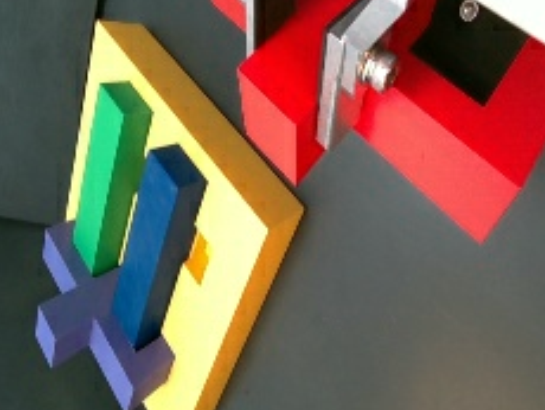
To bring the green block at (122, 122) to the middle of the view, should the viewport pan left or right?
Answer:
left
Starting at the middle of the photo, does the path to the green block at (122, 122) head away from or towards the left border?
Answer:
towards
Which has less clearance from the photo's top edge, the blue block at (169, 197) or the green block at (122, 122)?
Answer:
the green block
